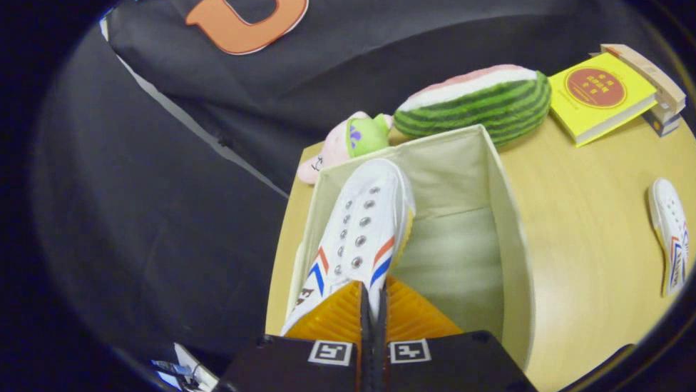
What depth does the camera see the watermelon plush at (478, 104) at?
27 centimetres.
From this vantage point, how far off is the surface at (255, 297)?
72 centimetres.
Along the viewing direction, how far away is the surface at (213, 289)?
62 centimetres.
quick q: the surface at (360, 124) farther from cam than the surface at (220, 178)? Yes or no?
No.
